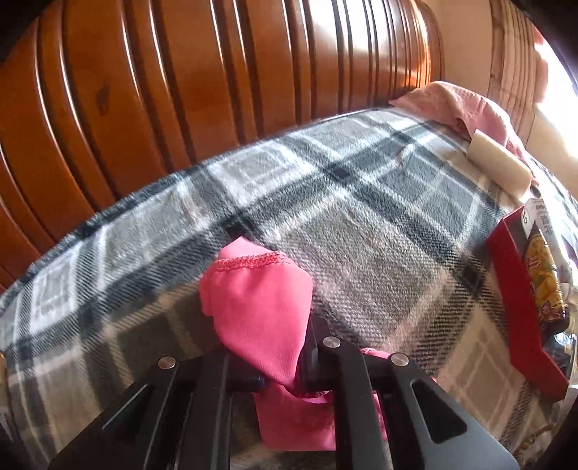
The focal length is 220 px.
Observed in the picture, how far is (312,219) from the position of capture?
208 millimetres

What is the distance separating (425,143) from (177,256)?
421mm

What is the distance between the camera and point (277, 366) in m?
0.076

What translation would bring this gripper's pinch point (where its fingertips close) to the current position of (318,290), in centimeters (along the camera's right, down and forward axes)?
(2.7, 0.2, 3.2)

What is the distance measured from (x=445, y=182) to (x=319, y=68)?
0.285m

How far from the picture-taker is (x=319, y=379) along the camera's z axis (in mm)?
69

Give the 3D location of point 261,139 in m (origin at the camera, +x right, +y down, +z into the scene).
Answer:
(-0.034, -0.159, 0.320)

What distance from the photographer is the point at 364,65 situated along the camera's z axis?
0.361m

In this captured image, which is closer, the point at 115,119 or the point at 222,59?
the point at 115,119

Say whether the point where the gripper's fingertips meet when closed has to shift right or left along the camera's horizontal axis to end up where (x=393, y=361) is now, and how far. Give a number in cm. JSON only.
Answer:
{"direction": "right", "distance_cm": 4.1}

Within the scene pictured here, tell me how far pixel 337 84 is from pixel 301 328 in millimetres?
449

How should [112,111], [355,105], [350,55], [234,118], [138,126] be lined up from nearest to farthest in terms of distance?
[112,111]
[138,126]
[234,118]
[350,55]
[355,105]

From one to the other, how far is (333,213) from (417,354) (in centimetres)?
14.7

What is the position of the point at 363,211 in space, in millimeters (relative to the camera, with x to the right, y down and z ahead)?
(81, -30, 213)

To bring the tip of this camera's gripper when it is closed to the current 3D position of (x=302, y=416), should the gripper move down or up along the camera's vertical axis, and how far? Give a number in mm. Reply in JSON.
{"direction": "down", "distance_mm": 39}

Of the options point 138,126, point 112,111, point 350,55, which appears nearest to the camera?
point 112,111

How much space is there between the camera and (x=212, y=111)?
250mm

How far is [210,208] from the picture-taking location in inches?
8.67

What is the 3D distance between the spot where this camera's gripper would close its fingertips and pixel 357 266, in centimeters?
7.6

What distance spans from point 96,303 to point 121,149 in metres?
0.175

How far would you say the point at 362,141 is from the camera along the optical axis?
29.8 centimetres

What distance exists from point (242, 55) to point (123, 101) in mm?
167

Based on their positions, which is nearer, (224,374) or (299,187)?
(224,374)

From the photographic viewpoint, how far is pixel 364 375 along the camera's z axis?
6.0 centimetres

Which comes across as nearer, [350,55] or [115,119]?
[115,119]

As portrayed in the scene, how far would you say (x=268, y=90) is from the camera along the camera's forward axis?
0.281 m

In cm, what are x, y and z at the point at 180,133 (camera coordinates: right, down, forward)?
(-13.1, -13.9, 24.0)
